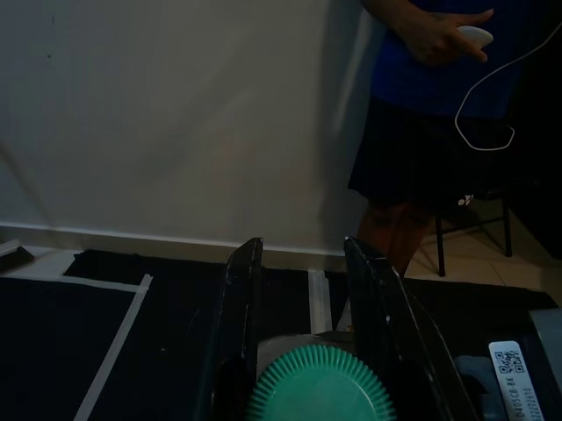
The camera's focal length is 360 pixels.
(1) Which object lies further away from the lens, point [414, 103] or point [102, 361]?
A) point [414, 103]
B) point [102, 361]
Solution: B) point [102, 361]
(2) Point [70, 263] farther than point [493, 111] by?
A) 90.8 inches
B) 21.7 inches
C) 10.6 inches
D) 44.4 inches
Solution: B) 21.7 inches
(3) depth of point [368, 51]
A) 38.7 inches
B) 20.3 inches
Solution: A) 38.7 inches
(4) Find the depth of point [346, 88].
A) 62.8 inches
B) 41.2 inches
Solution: B) 41.2 inches
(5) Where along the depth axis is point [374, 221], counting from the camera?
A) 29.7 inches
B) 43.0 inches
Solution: B) 43.0 inches
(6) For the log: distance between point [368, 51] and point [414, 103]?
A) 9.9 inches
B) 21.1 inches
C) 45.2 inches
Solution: A) 9.9 inches
